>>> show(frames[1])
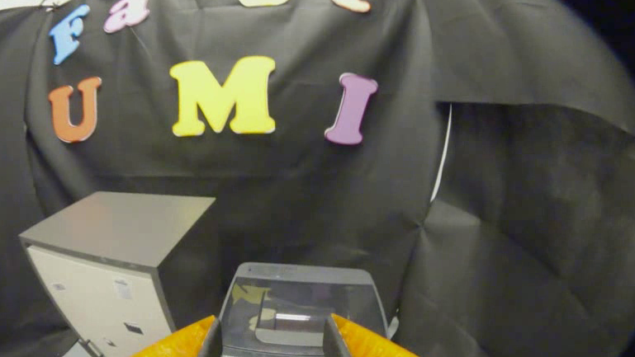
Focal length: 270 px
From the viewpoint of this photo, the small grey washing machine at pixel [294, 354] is 39.8 cm away.
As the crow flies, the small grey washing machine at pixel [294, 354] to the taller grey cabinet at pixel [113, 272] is 37.2 cm.
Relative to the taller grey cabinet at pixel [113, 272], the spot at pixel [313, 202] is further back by 71.7 cm.
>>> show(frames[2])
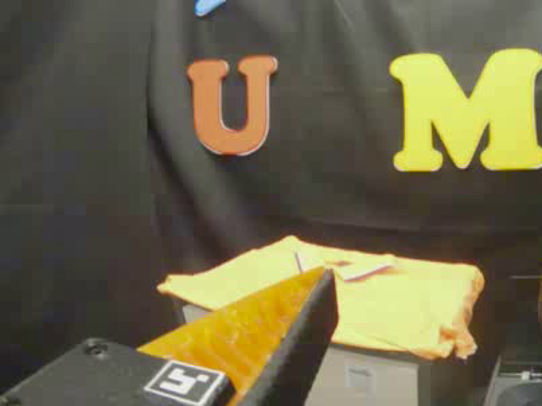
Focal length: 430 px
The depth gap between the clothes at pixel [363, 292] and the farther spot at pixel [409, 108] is 35.1 cm.
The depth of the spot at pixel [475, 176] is 93.3 cm.
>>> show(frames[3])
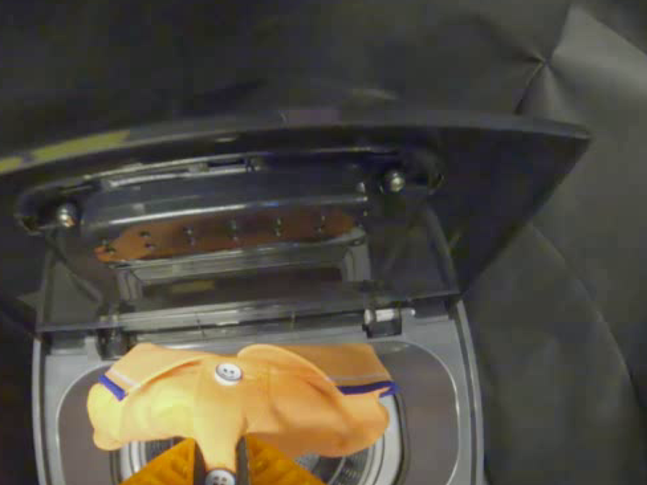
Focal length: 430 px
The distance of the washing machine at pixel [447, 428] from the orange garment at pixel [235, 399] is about 27.2 cm.
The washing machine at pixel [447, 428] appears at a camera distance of 33.2 cm.
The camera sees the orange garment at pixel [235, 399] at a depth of 13.7 cm.
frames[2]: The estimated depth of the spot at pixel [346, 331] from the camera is 49.4 cm.
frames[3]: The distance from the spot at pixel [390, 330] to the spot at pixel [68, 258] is 26.9 cm.
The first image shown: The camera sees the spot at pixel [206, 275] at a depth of 53.8 cm.
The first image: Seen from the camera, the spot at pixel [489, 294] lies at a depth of 60.5 cm.
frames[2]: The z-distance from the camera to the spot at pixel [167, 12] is 126.1 cm.
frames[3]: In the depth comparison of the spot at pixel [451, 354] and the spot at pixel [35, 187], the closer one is the spot at pixel [35, 187].
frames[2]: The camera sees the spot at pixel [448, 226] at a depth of 101.0 cm.
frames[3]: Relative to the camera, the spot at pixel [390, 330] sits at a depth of 36.7 cm.
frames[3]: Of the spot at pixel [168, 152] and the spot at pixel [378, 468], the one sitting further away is the spot at pixel [378, 468].
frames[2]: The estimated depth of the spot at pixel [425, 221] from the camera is 103.5 cm.
